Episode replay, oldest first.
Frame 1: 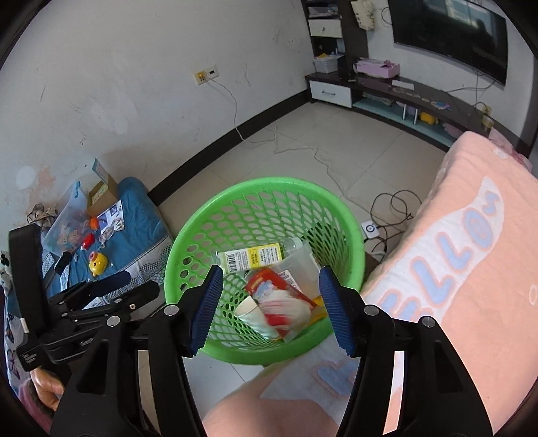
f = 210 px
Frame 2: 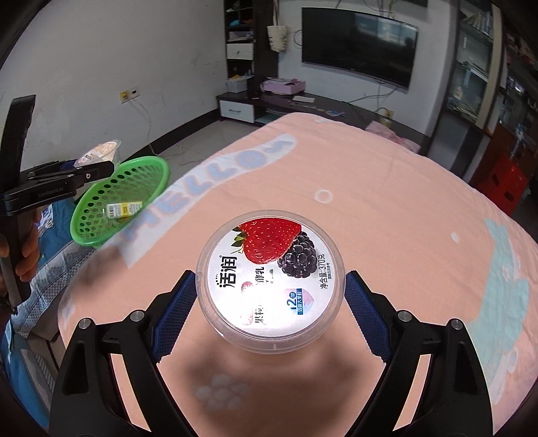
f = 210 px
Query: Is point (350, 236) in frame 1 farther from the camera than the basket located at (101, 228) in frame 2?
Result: no
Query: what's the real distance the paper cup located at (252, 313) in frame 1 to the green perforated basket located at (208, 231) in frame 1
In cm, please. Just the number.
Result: 15.3
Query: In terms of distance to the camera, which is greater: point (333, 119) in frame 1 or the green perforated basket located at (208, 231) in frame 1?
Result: point (333, 119) in frame 1
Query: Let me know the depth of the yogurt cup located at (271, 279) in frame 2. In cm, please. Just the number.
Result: 11.2
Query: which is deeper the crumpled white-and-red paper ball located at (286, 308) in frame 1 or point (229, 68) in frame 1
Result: point (229, 68) in frame 1
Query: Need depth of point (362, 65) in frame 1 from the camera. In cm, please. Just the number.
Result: 131.8
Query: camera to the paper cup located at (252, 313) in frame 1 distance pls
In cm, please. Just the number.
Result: 30.0
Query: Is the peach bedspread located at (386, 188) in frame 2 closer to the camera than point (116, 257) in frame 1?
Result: yes
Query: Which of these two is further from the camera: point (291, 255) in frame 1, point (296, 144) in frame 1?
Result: point (296, 144) in frame 1
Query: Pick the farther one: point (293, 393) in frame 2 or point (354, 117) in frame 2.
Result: point (354, 117) in frame 2
